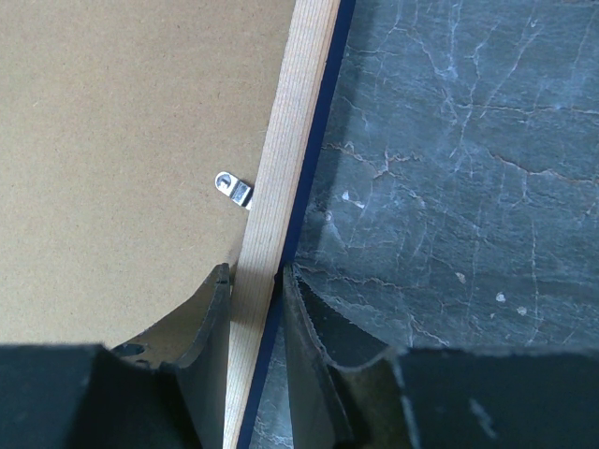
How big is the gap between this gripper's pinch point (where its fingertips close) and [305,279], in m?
0.019

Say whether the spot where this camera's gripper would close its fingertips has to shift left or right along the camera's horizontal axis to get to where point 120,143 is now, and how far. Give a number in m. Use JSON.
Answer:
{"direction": "left", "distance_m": 0.060}

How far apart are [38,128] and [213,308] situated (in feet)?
0.467

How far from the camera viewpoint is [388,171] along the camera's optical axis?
14.6 centimetres

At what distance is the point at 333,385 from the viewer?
0.105 feet

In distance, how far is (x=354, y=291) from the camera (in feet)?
0.494

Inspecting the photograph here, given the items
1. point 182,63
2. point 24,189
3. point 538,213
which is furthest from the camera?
point 24,189

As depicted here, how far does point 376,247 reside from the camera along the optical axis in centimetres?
14.8

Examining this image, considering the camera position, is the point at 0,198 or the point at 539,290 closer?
the point at 539,290

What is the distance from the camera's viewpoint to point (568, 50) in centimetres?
13.1

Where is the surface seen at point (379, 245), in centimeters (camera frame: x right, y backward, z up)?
(2.8, -14.8, -0.8)

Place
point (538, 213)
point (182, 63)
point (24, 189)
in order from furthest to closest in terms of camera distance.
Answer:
1. point (24, 189)
2. point (182, 63)
3. point (538, 213)

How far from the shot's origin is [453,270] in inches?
5.58

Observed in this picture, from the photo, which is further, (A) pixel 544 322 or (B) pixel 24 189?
(B) pixel 24 189

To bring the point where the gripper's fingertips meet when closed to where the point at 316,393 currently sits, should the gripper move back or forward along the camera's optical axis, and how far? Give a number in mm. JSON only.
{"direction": "back", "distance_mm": 117}

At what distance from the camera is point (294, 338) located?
0.264ft

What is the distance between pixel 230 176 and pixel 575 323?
0.404ft

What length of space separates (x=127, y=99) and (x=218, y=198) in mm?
59

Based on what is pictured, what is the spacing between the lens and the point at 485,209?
0.454 feet

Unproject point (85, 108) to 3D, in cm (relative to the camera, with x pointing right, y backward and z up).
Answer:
(-9.3, -16.7, 5.0)

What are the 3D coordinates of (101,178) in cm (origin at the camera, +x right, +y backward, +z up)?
(-8.5, -16.7, 2.0)

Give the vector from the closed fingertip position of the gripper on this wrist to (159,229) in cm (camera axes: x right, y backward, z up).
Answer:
(-4.2, -1.2, 1.6)

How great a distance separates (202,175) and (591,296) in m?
0.136

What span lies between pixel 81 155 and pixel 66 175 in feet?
0.040

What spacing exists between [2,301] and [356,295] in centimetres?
17.1

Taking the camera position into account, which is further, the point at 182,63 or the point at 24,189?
the point at 24,189

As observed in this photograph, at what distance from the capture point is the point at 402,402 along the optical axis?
0.105 feet
